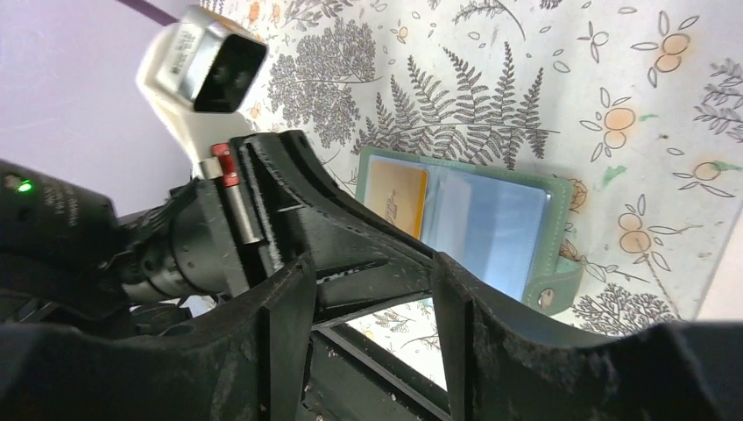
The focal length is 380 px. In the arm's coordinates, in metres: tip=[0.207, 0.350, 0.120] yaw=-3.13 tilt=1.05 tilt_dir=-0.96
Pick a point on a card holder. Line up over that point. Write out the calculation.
Card holder: at (491, 229)
Where the gripper would land: (498, 235)
Error right in the picture ≈ -0.005 m
Error up in the picture ≈ 0.003 m
Picture right, in the arm's axes = (cos(yaw), sin(yaw)) = (cos(-3.13), sin(-3.13)) = (-1.000, -0.012)
Picture up, in the arm's axes = (-sin(yaw), cos(yaw)) = (0.012, -1.000)
Move = error right × picture right + error up × picture up = -0.005 × (-1.000, -0.012) + 0.003 × (0.012, -1.000) = (0.005, -0.003) m
Target = tip + move = (0.207, 0.350) + (0.005, -0.003) = (0.212, 0.347) m
Length of the move = √(0.005² + (-0.003)²) = 0.006 m
Lined up before the move (within 0.02 m)? 0.006 < 0.02, so yes
